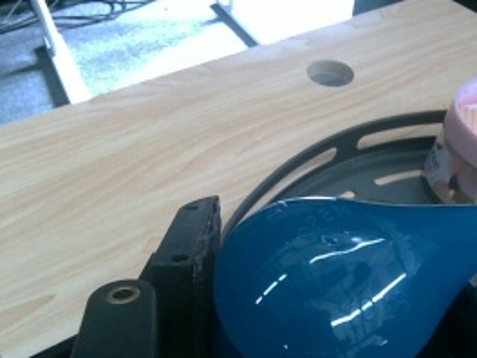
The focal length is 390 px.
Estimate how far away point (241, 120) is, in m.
0.366
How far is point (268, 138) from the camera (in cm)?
35.2
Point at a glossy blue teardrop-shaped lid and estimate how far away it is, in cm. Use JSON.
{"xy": [342, 273], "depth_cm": 7.4}
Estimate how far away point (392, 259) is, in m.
0.077
